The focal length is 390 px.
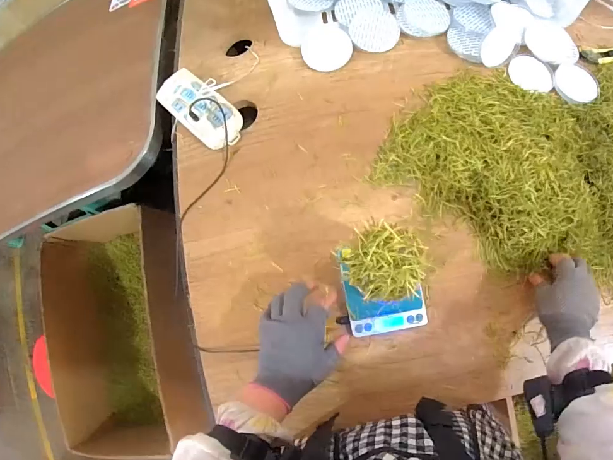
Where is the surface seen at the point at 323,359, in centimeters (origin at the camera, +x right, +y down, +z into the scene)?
(1.7, 15.0, 43.4)

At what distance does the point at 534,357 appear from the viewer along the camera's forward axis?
47.8 centimetres

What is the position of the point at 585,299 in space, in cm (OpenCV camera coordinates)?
(35.1, 8.0, 39.4)

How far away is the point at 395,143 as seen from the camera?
0.565m

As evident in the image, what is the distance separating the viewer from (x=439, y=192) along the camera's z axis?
52.4 centimetres

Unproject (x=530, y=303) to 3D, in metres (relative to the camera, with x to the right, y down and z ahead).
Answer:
(0.327, 0.104, 0.495)

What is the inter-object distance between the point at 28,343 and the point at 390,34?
1.925m

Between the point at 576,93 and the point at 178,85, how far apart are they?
27.15 inches

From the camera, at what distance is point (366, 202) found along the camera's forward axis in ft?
1.842

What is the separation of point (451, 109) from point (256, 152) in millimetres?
311

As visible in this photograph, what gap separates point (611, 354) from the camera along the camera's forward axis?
17.64 inches

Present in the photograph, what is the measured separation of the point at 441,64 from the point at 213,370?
61.4 centimetres

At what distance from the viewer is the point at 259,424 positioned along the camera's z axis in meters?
0.355

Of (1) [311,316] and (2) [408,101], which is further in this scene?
(2) [408,101]

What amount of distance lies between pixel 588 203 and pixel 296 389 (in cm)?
48.1

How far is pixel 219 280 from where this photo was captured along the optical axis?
579 millimetres

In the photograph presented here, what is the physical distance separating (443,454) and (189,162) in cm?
56.4

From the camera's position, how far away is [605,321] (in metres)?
0.463

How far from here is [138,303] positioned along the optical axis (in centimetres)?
134.6
